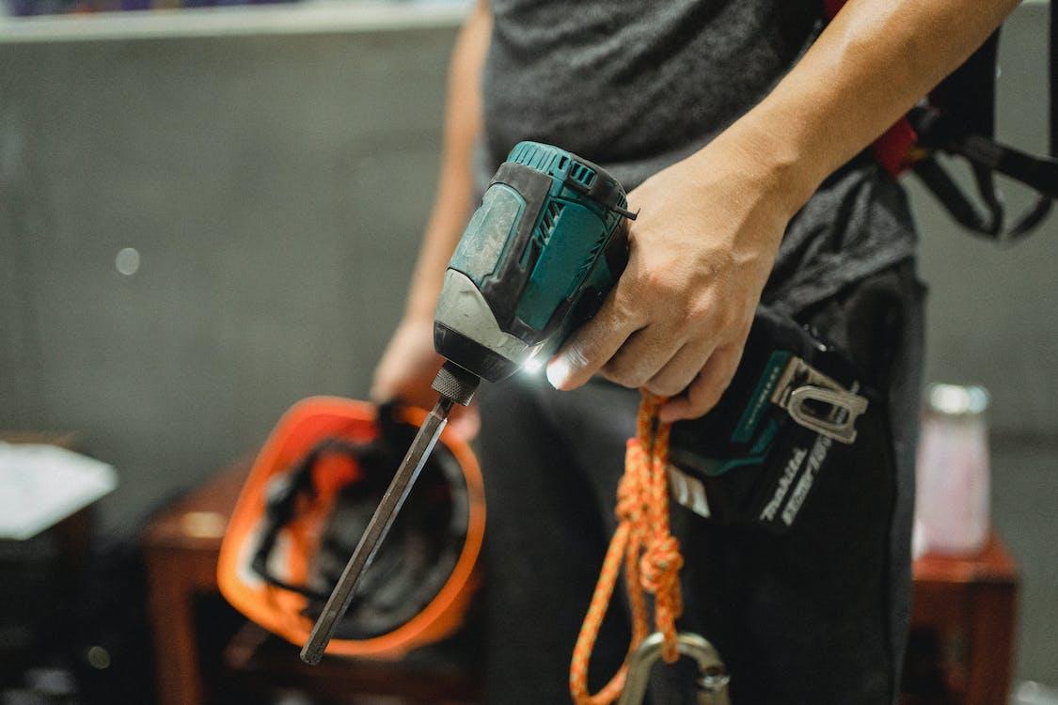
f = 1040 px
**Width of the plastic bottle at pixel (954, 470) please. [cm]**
6.7

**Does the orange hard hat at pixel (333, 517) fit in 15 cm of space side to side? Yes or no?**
no

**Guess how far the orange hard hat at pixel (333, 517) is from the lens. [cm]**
100.5

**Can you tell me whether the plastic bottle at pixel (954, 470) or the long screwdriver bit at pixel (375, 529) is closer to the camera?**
long screwdriver bit

